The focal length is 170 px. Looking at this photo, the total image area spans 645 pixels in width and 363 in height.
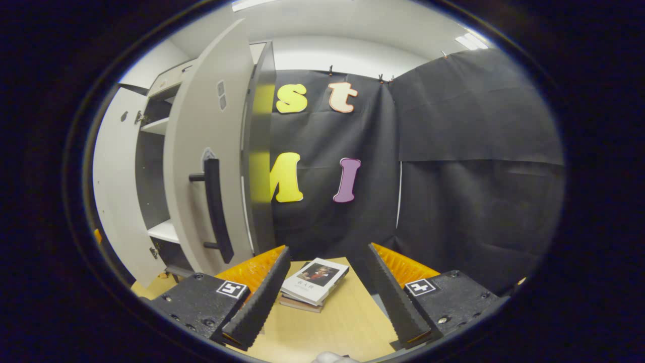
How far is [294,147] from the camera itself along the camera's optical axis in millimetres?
884

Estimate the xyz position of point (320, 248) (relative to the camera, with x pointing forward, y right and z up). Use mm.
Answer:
(990, -15, -469)

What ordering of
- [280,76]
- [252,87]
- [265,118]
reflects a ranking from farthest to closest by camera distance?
[280,76]
[265,118]
[252,87]

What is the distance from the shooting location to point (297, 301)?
451 millimetres

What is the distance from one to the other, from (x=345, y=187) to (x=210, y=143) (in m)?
0.806

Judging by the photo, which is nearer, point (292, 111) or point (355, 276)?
point (355, 276)

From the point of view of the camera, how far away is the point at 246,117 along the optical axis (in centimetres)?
32.0

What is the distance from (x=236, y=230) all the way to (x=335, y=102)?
0.933 meters

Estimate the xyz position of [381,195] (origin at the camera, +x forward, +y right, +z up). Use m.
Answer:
(0.947, 0.362, -0.072)

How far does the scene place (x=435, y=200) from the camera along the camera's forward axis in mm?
661

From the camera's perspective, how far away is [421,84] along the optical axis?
59.0 centimetres

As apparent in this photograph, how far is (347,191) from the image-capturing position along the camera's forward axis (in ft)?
3.087

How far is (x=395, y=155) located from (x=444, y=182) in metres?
0.375

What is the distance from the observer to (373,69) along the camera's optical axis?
0.855m

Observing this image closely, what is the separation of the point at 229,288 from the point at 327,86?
1120 mm

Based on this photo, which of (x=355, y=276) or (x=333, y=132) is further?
(x=333, y=132)

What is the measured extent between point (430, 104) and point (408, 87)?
22.4 cm

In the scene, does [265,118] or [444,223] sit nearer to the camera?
[265,118]

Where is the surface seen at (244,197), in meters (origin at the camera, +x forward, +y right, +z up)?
(0.348, -0.185, -0.033)

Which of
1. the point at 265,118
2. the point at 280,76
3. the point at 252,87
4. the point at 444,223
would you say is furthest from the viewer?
the point at 280,76

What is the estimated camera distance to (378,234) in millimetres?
987

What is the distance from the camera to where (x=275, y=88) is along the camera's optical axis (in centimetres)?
80.6

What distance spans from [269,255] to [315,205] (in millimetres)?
811
